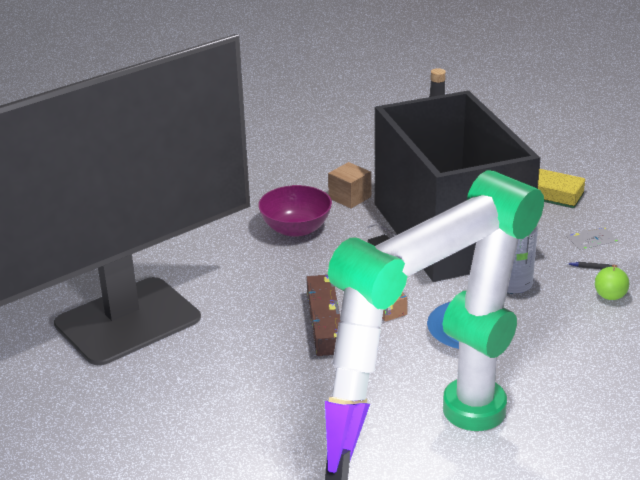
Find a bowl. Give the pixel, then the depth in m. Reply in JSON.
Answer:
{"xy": [295, 209], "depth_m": 2.291}

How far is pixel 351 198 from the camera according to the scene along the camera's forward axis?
7.549 ft

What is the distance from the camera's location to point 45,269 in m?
1.85

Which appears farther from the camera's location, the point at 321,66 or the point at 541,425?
the point at 321,66

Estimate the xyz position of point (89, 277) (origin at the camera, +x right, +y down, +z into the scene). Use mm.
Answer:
(-430, 70, 2127)

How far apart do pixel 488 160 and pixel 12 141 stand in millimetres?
930

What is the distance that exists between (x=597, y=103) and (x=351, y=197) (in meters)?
0.75

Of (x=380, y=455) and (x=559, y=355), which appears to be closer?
(x=380, y=455)

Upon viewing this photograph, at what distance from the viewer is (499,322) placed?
1650mm

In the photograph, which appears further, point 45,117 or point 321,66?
point 321,66

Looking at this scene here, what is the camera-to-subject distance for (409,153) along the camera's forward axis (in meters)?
2.08

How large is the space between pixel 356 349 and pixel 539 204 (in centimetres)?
33.4

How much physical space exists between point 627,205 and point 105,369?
109.5cm

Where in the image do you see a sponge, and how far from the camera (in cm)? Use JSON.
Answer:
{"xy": [561, 188], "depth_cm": 229.2}

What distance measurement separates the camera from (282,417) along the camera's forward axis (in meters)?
1.78

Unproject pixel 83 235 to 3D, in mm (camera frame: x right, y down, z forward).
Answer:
(-387, -7, 1865)

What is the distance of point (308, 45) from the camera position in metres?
3.03

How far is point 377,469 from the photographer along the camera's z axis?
1.68 m

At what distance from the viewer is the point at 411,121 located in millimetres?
2240
